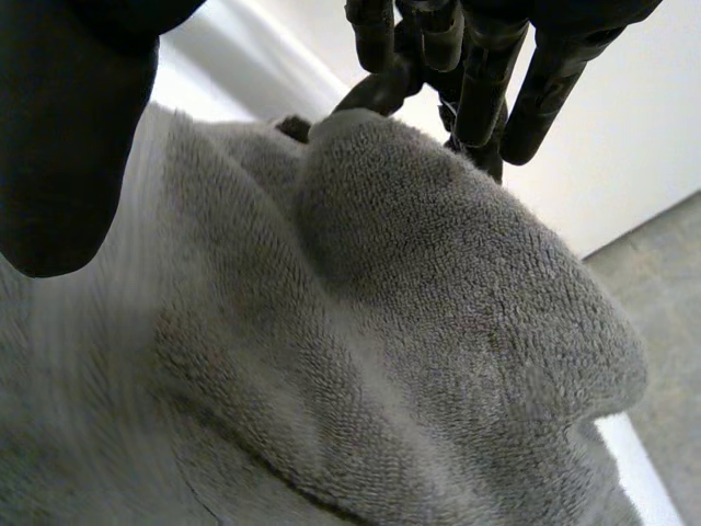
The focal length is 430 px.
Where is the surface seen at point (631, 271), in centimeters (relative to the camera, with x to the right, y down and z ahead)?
(47.9, 2.0, 71.9)

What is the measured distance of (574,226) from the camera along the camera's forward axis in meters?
0.733

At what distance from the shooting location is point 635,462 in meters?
0.505

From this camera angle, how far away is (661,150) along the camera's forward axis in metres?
0.641

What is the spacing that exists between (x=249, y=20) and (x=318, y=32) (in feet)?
0.303

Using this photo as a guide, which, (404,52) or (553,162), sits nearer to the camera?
(404,52)

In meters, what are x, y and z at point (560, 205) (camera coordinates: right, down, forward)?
(0.349, -0.088, 0.703)

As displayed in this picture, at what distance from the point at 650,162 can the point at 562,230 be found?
6.31 inches

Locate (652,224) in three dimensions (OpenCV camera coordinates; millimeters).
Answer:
(523, -61, 731)

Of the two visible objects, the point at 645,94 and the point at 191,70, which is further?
the point at 645,94

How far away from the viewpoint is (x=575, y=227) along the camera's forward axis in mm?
735

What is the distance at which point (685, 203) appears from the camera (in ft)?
2.318

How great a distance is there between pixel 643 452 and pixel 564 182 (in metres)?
0.393

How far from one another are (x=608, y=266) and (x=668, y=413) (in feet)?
0.875

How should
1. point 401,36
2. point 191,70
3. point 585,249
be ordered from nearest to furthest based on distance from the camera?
1. point 401,36
2. point 191,70
3. point 585,249

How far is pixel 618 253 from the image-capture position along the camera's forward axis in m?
0.754

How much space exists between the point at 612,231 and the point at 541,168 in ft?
0.681

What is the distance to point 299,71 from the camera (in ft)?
1.833

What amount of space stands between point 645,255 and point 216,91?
708 millimetres

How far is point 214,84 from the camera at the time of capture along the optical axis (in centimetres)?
46.4

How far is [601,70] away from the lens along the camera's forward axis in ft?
1.857

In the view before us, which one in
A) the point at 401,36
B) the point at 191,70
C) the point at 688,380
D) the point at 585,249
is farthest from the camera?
the point at 585,249
